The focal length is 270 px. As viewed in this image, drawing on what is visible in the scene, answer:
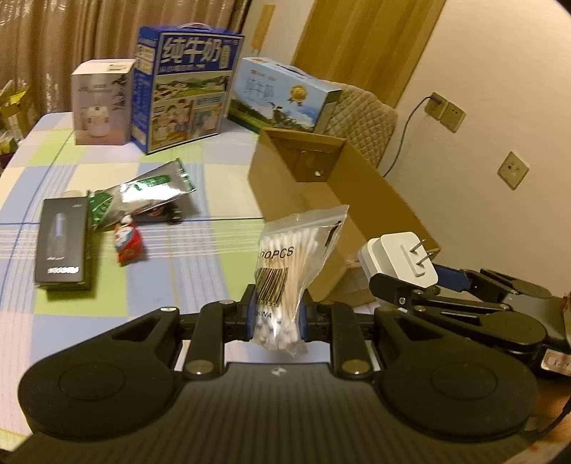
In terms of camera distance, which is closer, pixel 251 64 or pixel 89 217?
pixel 89 217

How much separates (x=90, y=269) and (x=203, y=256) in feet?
0.586

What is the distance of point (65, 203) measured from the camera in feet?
0.932

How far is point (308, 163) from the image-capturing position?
586 millimetres

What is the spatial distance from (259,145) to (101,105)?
1.184ft

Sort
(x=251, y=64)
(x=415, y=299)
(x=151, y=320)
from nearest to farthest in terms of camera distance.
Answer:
(x=151, y=320) → (x=415, y=299) → (x=251, y=64)

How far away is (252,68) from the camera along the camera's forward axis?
0.636m

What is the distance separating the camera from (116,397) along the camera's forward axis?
0.042m

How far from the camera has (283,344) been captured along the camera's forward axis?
4.71 inches

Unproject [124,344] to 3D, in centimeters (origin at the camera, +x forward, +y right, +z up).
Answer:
(6.2, -4.4, -3.4)

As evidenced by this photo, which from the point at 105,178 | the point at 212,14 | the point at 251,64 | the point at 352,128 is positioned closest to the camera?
the point at 105,178

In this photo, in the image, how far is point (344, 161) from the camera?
58.7 centimetres

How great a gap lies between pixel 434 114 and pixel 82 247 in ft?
3.489

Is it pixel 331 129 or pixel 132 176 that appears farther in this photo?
pixel 331 129

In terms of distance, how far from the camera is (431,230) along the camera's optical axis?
2.813ft

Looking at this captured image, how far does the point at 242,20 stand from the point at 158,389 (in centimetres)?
160.8

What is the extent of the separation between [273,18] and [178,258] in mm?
990

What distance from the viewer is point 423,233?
40.9cm

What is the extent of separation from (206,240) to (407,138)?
0.882m

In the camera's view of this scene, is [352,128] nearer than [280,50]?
No

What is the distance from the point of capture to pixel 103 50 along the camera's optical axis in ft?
3.180

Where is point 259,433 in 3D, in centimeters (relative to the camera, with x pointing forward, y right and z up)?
(4.0, -0.4, -4.0)

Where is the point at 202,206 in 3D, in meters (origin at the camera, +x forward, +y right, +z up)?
(0.474, -0.140, 0.037)
